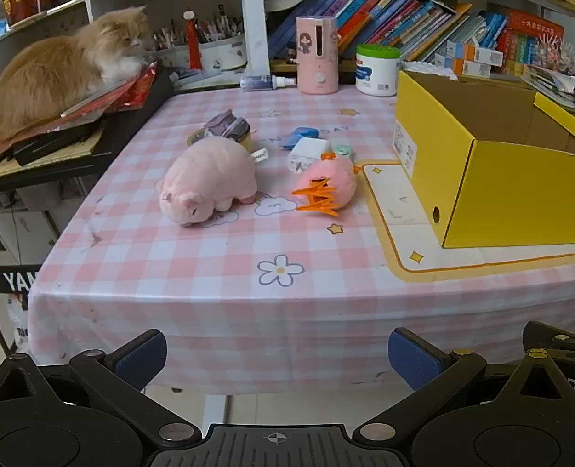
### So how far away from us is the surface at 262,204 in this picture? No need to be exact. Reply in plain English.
The surface at 262,204 sits about 14 inches away.

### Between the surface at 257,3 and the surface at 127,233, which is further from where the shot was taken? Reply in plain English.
The surface at 257,3 is the more distant one.

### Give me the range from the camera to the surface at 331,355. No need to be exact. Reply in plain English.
It's 13 inches away.

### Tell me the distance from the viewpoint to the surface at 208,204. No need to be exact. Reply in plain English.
Roughly 13 inches.

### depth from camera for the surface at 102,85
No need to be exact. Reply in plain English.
Somewhere near 23 inches.

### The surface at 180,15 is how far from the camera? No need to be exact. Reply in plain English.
Its depth is about 32 inches.

